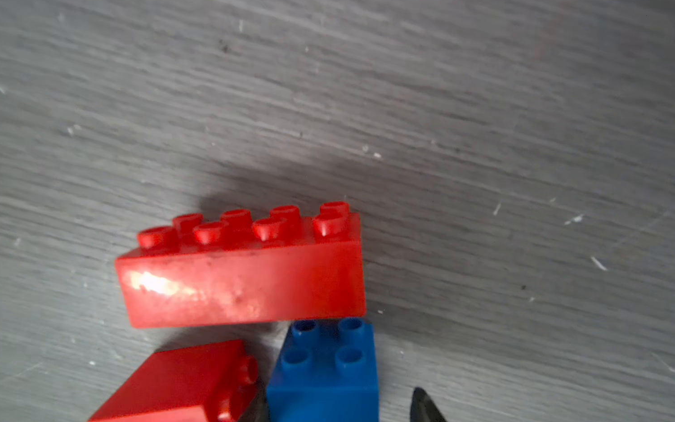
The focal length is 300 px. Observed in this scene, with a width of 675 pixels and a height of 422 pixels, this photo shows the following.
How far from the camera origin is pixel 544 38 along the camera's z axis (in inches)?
3.53

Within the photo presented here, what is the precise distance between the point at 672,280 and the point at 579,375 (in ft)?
0.14

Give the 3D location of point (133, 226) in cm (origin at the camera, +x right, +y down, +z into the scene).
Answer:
(-7.3, 0.6, 11.0)

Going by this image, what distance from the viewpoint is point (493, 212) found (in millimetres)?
99

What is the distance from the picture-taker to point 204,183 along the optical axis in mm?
105

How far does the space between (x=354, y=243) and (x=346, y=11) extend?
0.212ft

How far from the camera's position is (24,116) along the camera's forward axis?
10.6 cm

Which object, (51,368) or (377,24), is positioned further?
(51,368)

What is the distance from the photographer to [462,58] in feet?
0.30

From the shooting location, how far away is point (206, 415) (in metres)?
0.09

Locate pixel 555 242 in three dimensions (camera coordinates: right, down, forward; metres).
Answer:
(0.074, 0.010, 0.100)

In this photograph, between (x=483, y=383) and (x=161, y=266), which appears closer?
(x=161, y=266)

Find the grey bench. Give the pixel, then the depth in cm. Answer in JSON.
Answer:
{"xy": [538, 98], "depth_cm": 9.3}

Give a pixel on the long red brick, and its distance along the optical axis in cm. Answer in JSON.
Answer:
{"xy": [243, 280], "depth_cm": 8.0}

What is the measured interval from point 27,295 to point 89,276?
0.03 m

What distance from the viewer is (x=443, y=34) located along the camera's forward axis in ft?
0.30

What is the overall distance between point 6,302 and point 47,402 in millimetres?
44

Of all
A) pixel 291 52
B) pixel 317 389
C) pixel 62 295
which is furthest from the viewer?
pixel 62 295

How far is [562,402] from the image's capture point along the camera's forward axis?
11.0 centimetres
